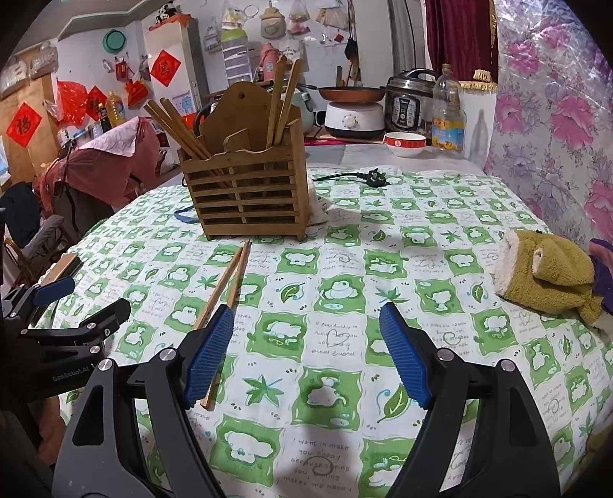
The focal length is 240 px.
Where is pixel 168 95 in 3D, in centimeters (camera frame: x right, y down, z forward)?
(-145.9, -158.1, 179.9)

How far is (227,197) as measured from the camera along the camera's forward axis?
27.5 cm

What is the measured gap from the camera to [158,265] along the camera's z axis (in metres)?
0.270

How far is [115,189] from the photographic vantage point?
4.161 feet

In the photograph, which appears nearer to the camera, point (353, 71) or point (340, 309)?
point (340, 309)

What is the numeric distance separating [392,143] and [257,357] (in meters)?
0.611

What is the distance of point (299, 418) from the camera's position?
0.119m

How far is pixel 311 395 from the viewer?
0.133m

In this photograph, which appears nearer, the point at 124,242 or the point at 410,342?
the point at 410,342

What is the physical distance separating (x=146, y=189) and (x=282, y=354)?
220.1 centimetres

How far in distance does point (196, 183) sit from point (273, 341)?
0.684 ft

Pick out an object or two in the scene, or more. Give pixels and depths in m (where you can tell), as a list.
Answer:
- black power plug (369,177): 0.406 m
- slatted wooden utensil holder (249,199): 0.268 m
- yellow-green plush cloth (548,272)

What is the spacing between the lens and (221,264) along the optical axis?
0.262 m

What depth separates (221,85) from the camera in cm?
200.4

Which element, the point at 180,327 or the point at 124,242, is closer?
the point at 180,327

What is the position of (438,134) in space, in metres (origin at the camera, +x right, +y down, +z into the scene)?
(0.386, -0.326, 0.560)

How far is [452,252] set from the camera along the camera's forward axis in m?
0.232

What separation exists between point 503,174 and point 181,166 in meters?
0.721
